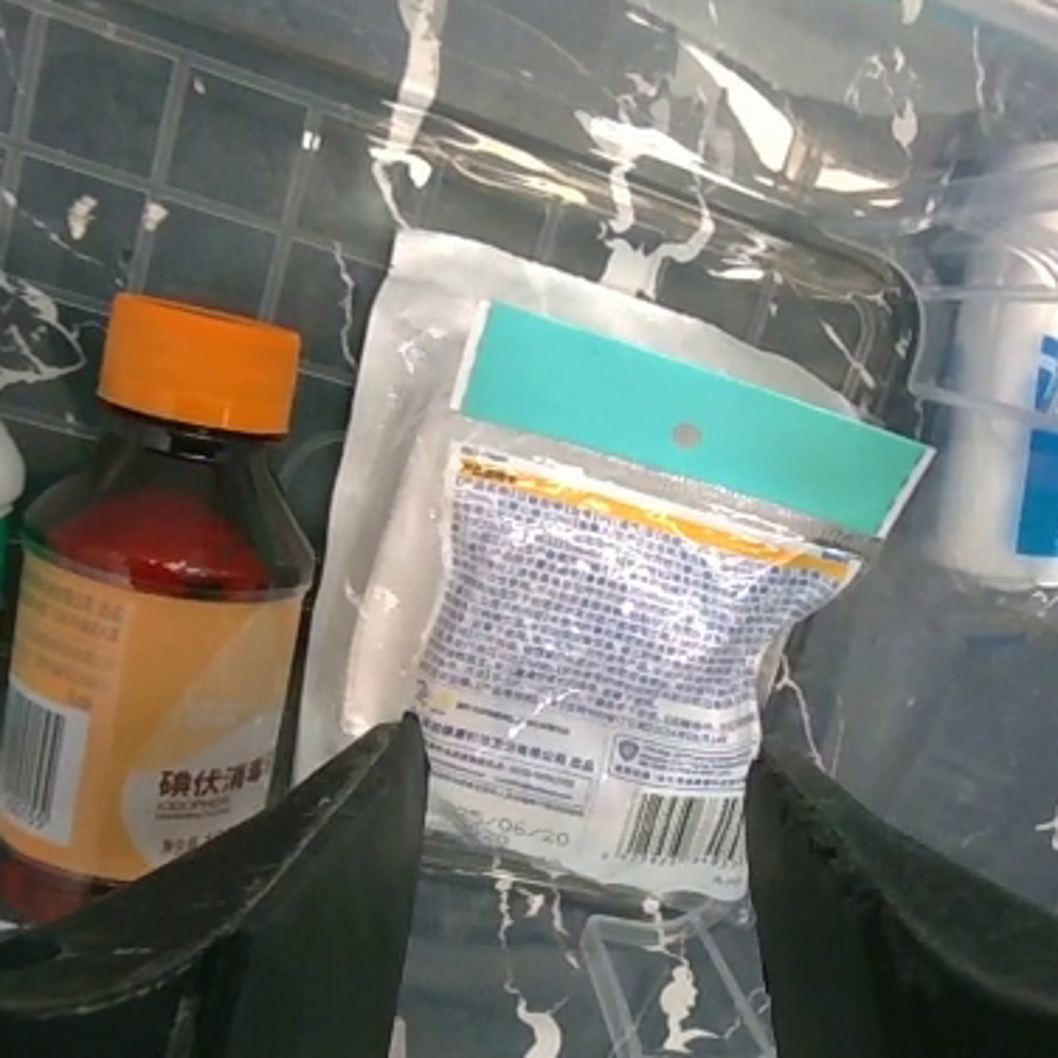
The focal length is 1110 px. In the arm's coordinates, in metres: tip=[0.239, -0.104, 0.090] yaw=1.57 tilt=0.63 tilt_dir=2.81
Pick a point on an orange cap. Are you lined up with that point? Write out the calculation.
Orange cap: pixel (184, 364)
Where the gripper would land if lowered straight down: (532, 671)
Gap right in the picture ≈ -0.050 m
Gap up in the picture ≈ 0.051 m
Picture right, in the arm's axes = (cos(yaw), sin(yaw)) = (cos(1.57), sin(1.57)) = (0.001, 1.000)
Picture up, in the arm's axes = (-sin(yaw), cos(yaw)) = (-1.000, 0.001)
Move = gap right · picture right + gap up · picture up = -0.050 · (0.001, 1.000) + 0.051 · (-1.000, 0.001) = (-0.051, -0.050) m
Target = tip + move = (0.239, -0.104) + (-0.051, -0.050) = (0.188, -0.154) m
Length of the move = √((-0.051)² + (-0.050)²) = 0.071 m
Lined up (within 0.02 m)? 0.071 ≥ 0.02, so no
